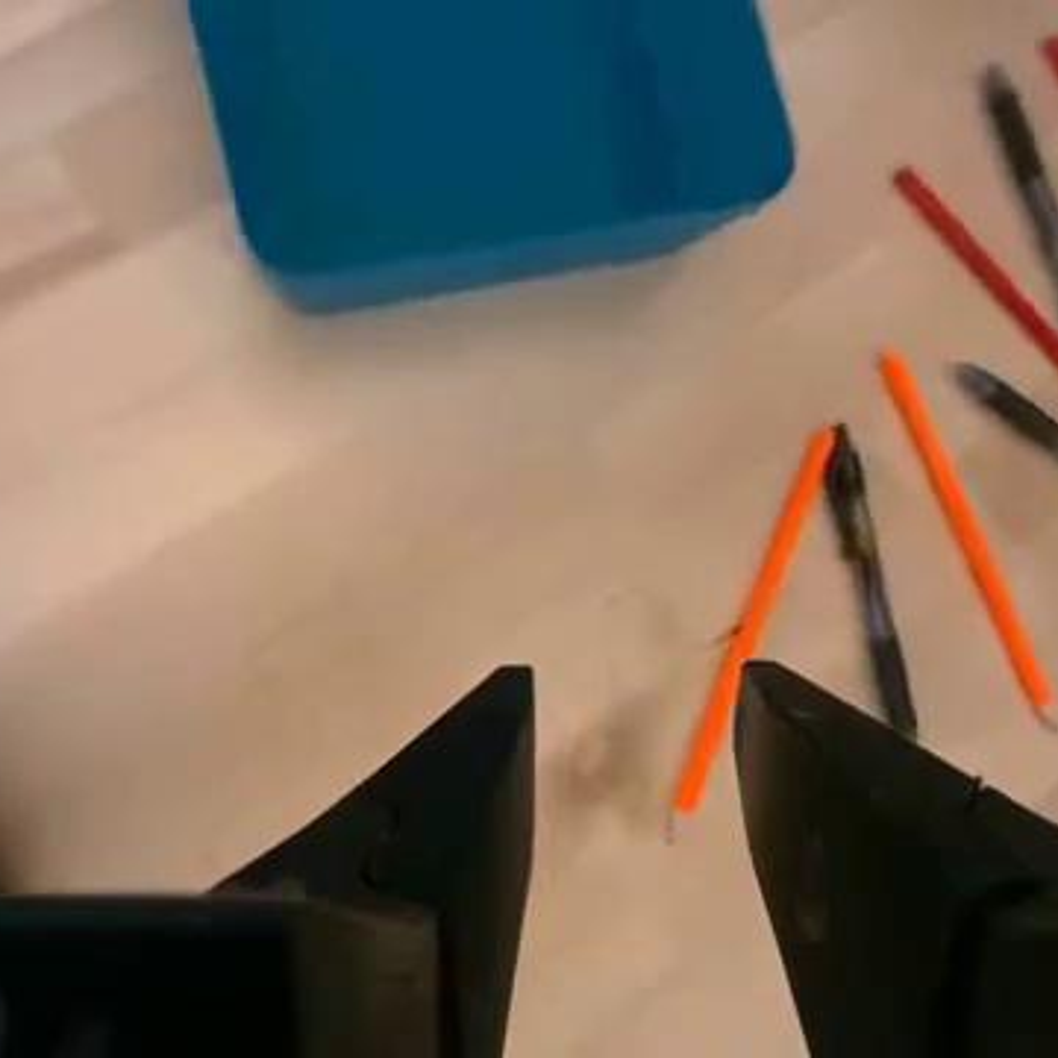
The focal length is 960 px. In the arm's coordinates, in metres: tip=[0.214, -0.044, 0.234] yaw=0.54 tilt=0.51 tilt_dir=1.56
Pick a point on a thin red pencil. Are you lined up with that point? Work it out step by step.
Thin red pencil: at (918, 192)
Going straight down, the gripper lands at: (366, 641)
Offset right in the picture ~ 0.227 m
Offset up in the picture ~ 0.187 m
Picture right, in the arm's axes = (cos(yaw), sin(yaw)) = (cos(0.54), sin(0.54)) = (0.858, 0.514)
Picture up, in the arm's axes = (-sin(yaw), cos(yaw)) = (-0.514, 0.858)
Move = offset right * picture right + offset up * picture up = 0.227 * (0.858, 0.514) + 0.187 * (-0.514, 0.858) = (0.099, 0.277) m
Target = tip + move = (0.214, -0.044) + (0.099, 0.277) = (0.313, 0.233) m
Distance to move = sqrt(0.099**2 + 0.277**2) = 0.294 m
Lined up (within 0.02 m)? 0.294 >= 0.02, so no
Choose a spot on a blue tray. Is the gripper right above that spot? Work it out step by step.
Blue tray: at (480, 142)
Going straight down, the gripper lands at: (366, 641)
Offset right in the picture ~ 0.041 m
Offset up in the picture ~ 0.190 m
Picture right, in the arm's axes = (cos(yaw), sin(yaw)) = (cos(0.54), sin(0.54)) = (0.858, 0.514)
Picture up, in the arm's axes = (-sin(yaw), cos(yaw)) = (-0.514, 0.858)
Move = offset right * picture right + offset up * picture up = 0.041 * (0.858, 0.514) + 0.190 * (-0.514, 0.858) = (-0.062, 0.184) m
Target = tip + move = (0.214, -0.044) + (-0.062, 0.184) = (0.152, 0.140) m
Distance to move = sqrt((-0.062)**2 + 0.184**2) = 0.194 m
Lined up (within 0.02 m)? 0.194 >= 0.02, so no
